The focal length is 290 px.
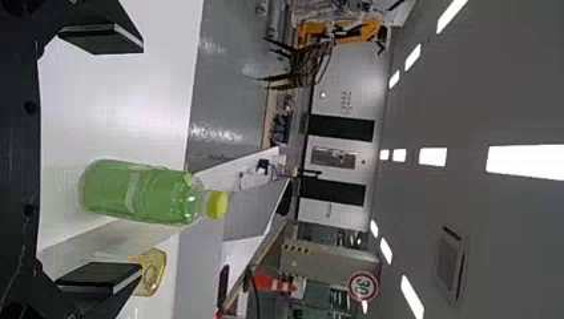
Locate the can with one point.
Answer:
[154,271]

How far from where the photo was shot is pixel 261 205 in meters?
0.95

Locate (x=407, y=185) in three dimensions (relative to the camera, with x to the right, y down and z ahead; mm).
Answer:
(2446, 528, 5602)

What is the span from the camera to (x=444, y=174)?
4037mm

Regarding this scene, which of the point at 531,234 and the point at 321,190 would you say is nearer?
the point at 531,234

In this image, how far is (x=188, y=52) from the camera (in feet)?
1.60

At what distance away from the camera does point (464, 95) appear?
12.579 feet

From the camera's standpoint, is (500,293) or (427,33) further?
(427,33)

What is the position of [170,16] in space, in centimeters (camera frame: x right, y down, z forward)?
(-16.6, -21.2, 42.6)

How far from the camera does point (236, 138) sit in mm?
3339

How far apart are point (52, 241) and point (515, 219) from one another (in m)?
3.23

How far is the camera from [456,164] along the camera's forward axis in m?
3.75

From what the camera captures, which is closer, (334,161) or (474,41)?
(474,41)

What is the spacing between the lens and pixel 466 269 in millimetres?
3140

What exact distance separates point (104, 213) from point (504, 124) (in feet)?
11.84

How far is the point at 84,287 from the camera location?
12.4cm

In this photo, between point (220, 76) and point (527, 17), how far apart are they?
3081 millimetres

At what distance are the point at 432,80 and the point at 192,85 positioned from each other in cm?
547.6
